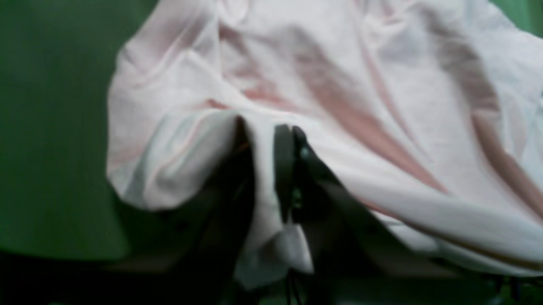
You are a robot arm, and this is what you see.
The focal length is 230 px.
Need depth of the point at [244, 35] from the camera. 18 cm.
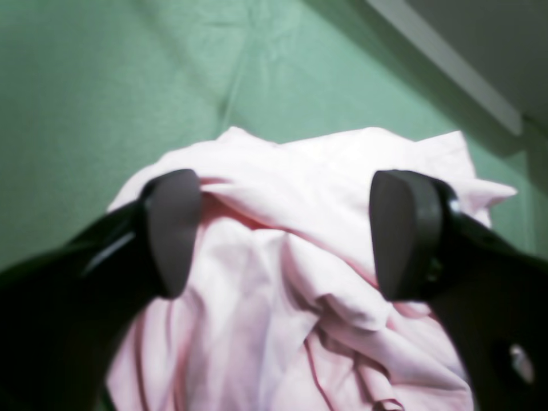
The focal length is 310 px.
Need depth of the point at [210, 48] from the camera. 25 cm.
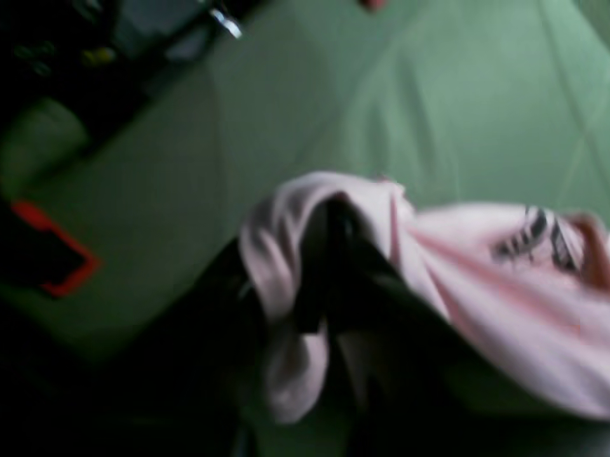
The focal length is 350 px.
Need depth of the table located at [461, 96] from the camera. 35 cm.
